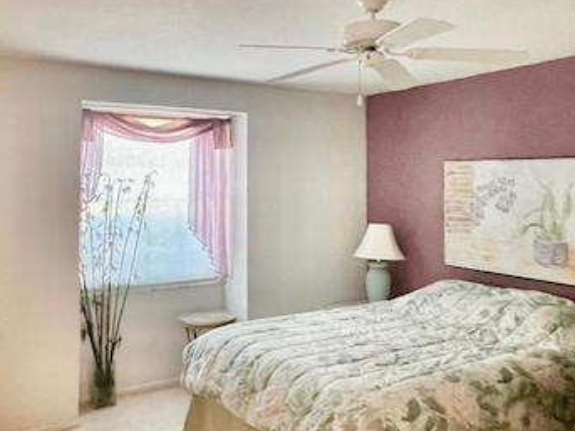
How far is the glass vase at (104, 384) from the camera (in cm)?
407.8
